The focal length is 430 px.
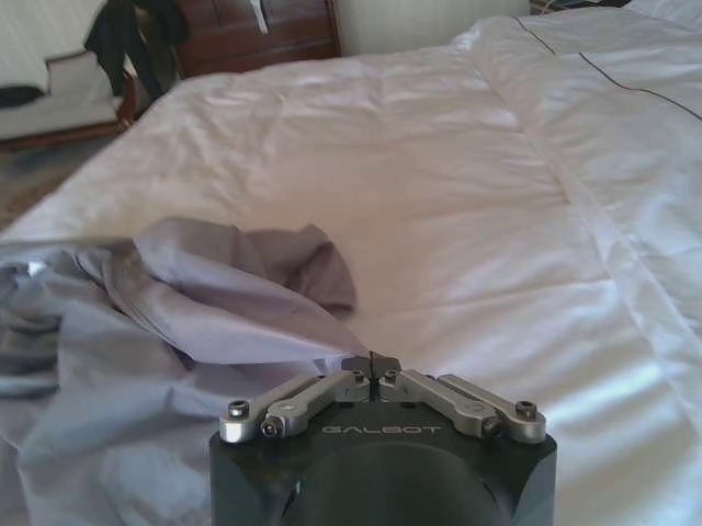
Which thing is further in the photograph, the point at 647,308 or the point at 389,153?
the point at 389,153

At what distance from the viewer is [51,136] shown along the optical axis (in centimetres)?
307.3

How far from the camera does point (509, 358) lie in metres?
0.41

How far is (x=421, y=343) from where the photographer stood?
0.45 meters

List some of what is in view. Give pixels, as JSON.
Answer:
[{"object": "shirt", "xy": [210, 318]}]

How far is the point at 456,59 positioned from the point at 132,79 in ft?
7.75

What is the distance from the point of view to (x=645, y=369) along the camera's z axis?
364 mm

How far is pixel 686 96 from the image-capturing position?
64.9 centimetres

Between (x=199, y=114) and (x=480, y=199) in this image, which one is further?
(x=199, y=114)

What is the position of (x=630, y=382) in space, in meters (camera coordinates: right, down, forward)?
(0.240, 0.099, 0.360)

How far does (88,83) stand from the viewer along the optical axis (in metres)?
3.41

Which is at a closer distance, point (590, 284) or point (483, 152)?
point (590, 284)

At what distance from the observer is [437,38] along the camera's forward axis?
329.1 cm

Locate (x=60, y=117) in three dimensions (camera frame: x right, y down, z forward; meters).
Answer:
(-2.007, -1.048, 2.988)

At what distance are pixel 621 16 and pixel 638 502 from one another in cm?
139.5

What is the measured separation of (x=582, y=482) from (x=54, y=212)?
3.214 ft

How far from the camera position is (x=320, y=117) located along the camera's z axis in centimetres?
108.1

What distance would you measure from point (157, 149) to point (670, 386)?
111.6 cm
